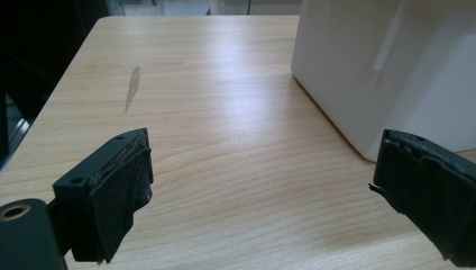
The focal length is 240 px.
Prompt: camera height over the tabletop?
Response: approx. 0.134 m

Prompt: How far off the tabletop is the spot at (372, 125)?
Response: approx. 0.035 m

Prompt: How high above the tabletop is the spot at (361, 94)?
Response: approx. 0.048 m

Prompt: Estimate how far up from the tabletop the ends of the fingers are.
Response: approx. 0.054 m

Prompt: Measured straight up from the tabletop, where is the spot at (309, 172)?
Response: approx. 0.000 m

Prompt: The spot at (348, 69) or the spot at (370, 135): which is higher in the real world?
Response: the spot at (348, 69)

